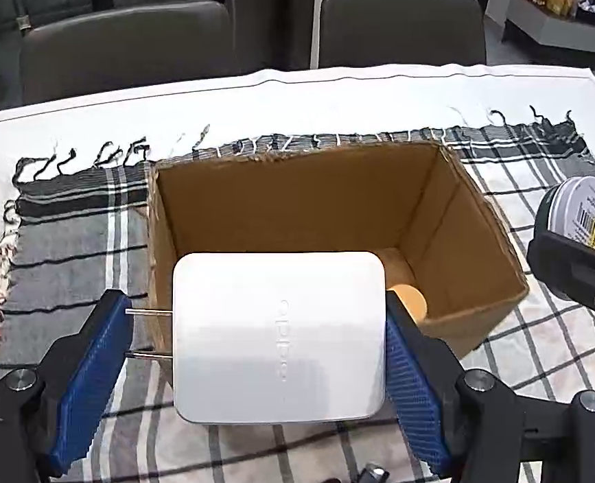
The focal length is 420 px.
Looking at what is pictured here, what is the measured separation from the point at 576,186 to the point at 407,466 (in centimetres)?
27.1

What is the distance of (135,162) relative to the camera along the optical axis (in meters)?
0.50

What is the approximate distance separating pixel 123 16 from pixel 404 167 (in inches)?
19.94

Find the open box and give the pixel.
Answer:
(333,245)

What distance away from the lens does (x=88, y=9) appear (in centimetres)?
122.3

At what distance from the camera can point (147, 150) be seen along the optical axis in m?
0.51

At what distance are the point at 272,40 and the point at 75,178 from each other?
1433mm

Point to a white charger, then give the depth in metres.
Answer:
(280, 335), 0.101 metres

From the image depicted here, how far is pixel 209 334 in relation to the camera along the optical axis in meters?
0.10

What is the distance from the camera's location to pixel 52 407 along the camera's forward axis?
0.221ft

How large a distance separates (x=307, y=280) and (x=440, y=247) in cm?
28.1

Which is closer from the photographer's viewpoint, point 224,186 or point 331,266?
point 331,266

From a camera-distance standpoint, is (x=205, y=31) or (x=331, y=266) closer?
(x=331, y=266)

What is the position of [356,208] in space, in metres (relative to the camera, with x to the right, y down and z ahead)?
(0.051, -0.028, 0.363)

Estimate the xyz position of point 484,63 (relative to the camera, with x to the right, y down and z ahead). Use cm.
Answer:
(40.3, -35.7, 76.8)

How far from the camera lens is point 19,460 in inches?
2.07

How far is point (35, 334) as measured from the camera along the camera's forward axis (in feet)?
1.12

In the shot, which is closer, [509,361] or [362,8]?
[509,361]

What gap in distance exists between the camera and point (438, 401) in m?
0.08
